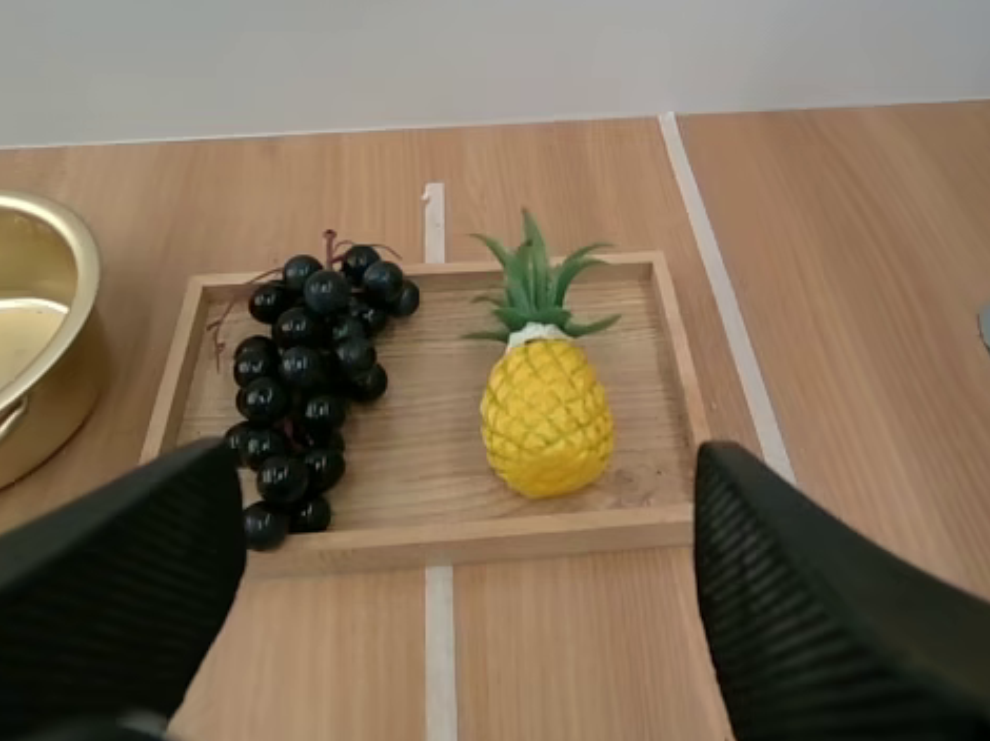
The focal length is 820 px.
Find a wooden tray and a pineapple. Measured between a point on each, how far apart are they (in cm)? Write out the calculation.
Wooden tray: at (420, 499), depth ≈ 37.1 cm
Pineapple: at (546, 426), depth ≈ 33.5 cm
Gap in the image plane ≈ 7.1 cm
Depth gap = 37.1 - 33.5 = 3.6 cm
Distance = sqrt(gap in the image plane^2 + depth gap^2) = sqrt(7.1^2 + 3.6^2) = 8.0 cm
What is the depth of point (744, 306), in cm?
46.2
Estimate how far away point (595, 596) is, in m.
0.351
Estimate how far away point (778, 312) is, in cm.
46.1
